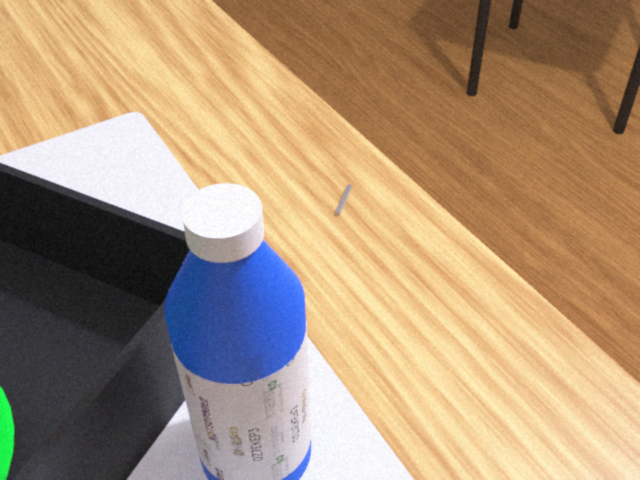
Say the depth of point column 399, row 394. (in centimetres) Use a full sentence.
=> The photo places point column 399, row 394 at a depth of 43.6 centimetres.
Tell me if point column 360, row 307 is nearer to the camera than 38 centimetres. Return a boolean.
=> False
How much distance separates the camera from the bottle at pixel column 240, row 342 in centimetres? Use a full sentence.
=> From where the picture was taken, the bottle at pixel column 240, row 342 is about 30.2 centimetres away.
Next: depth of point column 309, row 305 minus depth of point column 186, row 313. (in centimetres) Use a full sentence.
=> In this image, point column 309, row 305 is behind point column 186, row 313 by roughly 17.8 centimetres.
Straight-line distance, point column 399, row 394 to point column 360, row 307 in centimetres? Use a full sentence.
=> Point column 399, row 394 and point column 360, row 307 are 6.7 centimetres apart.
